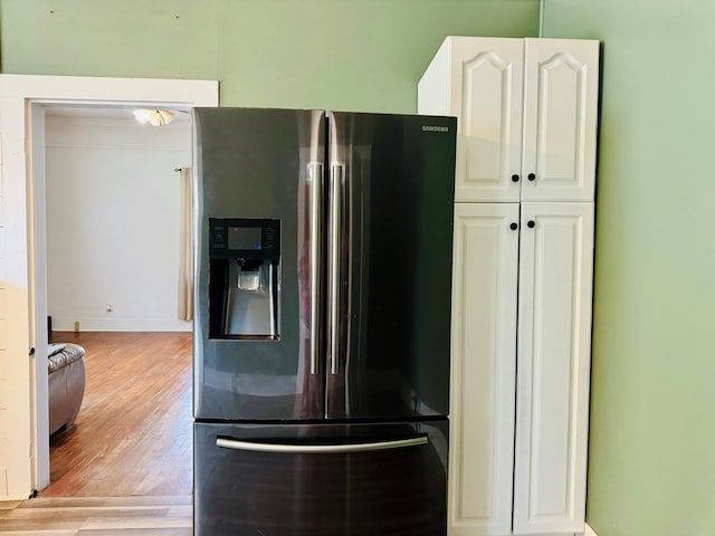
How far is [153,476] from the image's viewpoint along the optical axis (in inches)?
104

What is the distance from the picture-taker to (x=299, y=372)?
1.52 m

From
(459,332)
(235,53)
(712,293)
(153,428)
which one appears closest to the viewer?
(712,293)

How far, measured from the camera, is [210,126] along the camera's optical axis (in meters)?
1.46

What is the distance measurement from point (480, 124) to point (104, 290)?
19.9 ft

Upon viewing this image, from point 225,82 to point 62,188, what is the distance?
5.18 meters

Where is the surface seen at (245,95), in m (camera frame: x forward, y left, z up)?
(2.21, 0.53, 0.82)

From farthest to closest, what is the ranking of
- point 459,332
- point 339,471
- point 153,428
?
point 153,428
point 459,332
point 339,471

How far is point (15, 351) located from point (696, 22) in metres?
2.97

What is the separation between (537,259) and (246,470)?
1292 millimetres

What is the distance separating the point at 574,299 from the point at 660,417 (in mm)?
502

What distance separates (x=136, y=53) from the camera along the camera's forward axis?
2.19 metres

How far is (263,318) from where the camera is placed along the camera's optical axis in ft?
5.24

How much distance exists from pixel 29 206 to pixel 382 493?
206 cm

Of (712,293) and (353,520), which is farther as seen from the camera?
(353,520)

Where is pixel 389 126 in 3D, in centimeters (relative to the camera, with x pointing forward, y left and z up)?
(152, -10, 46)

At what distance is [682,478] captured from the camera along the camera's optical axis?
1.39m

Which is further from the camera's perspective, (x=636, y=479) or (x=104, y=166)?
(x=104, y=166)

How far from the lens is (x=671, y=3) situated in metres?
1.41

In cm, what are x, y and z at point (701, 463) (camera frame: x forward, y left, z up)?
(132, -97, -55)

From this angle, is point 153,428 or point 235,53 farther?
point 153,428

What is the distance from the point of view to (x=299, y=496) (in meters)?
1.51

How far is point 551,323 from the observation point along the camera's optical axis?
5.96 ft
